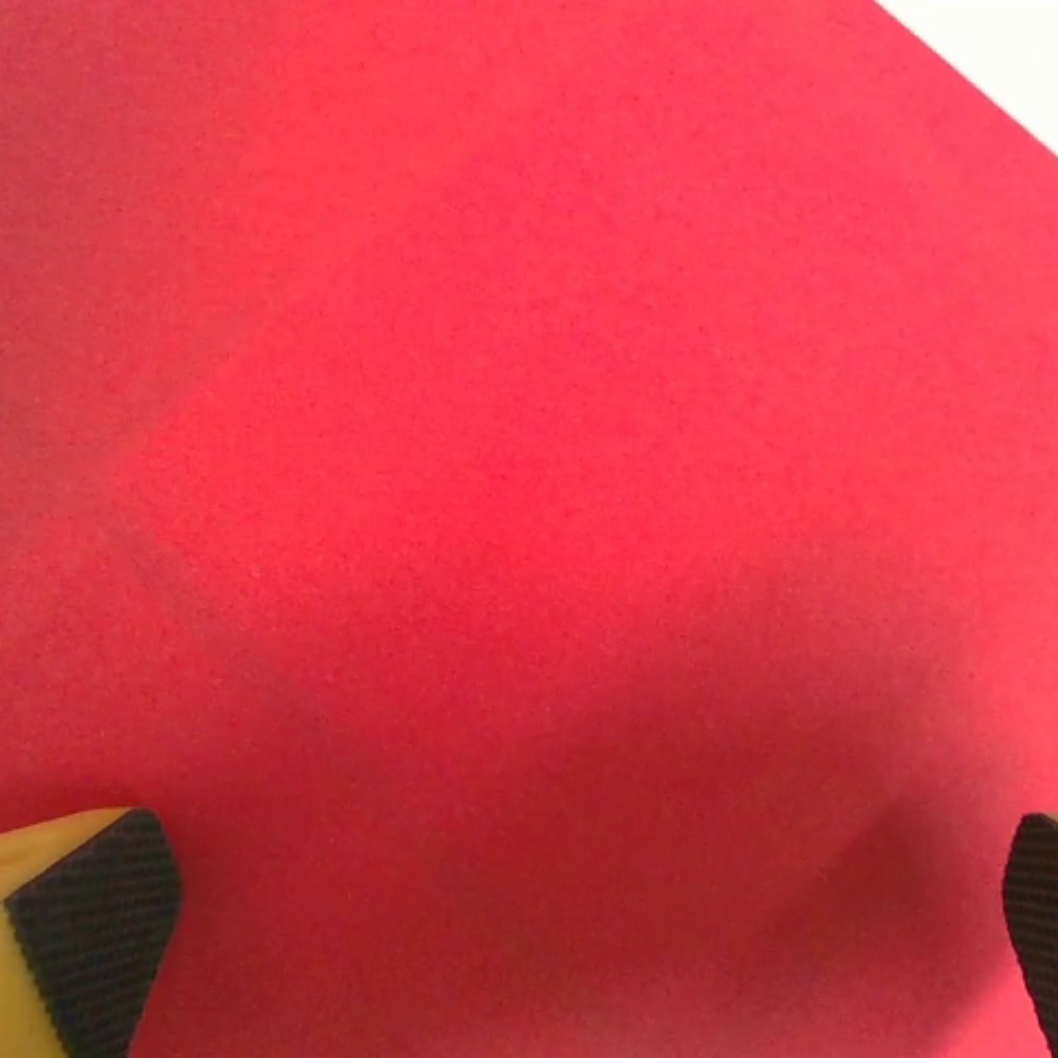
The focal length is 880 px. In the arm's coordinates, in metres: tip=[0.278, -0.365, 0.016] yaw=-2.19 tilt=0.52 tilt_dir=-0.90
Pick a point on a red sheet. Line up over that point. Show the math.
Red sheet: at (596, 474)
Going straight down, the gripper lands at: (577, 830)
Gap right in the picture ≈ 0.003 m
Gap up in the picture ≈ 0.041 m
Picture right, in the arm's axes = (cos(yaw), sin(yaw)) = (cos(-2.19), sin(-2.19)) = (-0.580, -0.814)
Picture up, in the arm's axes = (-sin(yaw), cos(yaw)) = (0.814, -0.580)
Move = gap right * picture right + gap up * picture up = 0.003 * (-0.580, -0.814) + 0.041 * (0.814, -0.580) = (0.032, -0.026) m
Goal = tip + move = (0.278, -0.365) + (0.032, -0.026) = (0.310, -0.391) m
Distance to move = sqrt(0.032^2 + (-0.026)^2) = 0.041 m
Lined up before the move (within 0.02 m)? 0.041 >= 0.02, so no
